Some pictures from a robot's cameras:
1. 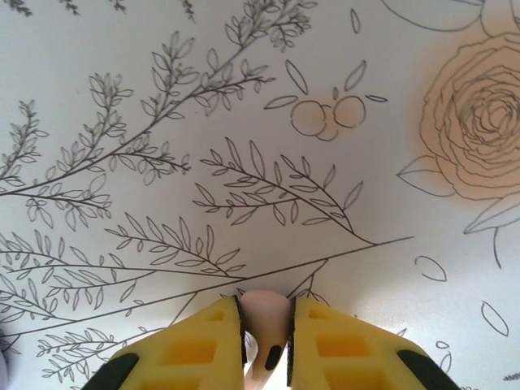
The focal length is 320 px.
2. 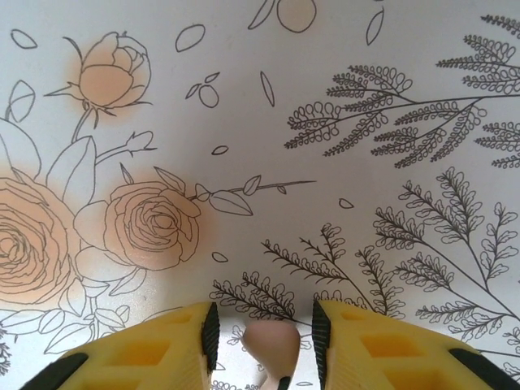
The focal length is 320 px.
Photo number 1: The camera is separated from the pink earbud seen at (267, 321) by 9 cm.
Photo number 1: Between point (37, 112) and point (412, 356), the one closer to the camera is point (412, 356).
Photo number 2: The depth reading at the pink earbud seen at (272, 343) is 9 cm.
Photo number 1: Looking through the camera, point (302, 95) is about 8 cm away.
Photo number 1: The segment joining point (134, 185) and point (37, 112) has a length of 3 cm.
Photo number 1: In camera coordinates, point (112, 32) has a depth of 8 cm.
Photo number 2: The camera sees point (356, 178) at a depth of 8 cm.
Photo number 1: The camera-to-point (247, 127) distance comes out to 8 cm.
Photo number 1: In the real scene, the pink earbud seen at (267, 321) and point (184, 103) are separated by 6 cm, point to point.
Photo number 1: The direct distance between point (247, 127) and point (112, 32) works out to 4 cm.
